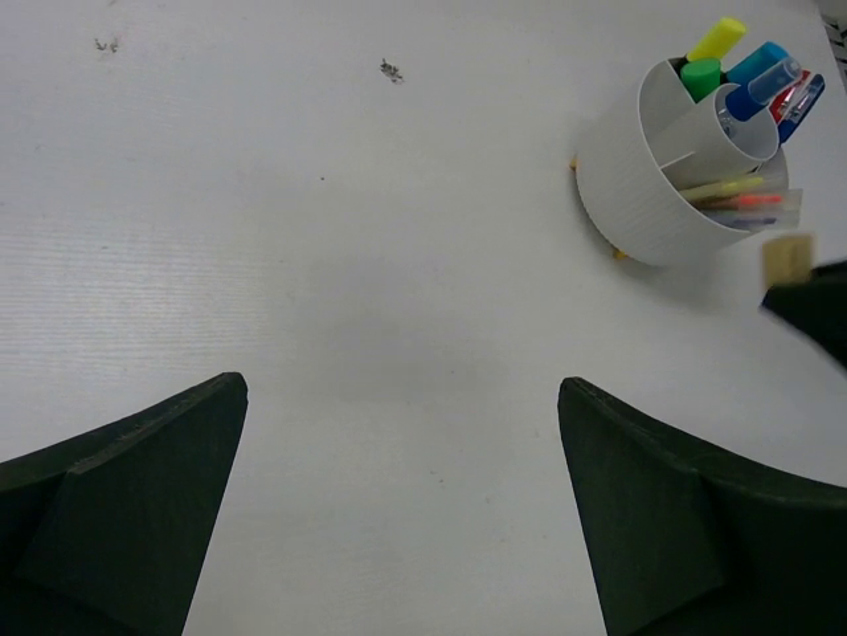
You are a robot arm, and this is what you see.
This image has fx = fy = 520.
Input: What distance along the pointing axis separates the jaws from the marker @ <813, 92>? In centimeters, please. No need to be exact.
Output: It's 31 centimeters.
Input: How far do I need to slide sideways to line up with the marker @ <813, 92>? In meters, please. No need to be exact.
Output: About 0.31 meters right, I think.
